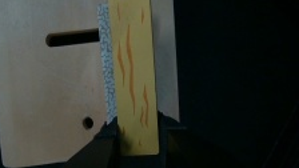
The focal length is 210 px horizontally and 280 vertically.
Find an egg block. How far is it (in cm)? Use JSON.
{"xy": [134, 57], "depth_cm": 11.9}
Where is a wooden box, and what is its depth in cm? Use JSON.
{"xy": [44, 51], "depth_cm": 16.5}
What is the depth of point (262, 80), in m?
0.297
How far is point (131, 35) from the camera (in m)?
0.118
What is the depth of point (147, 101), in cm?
12.1
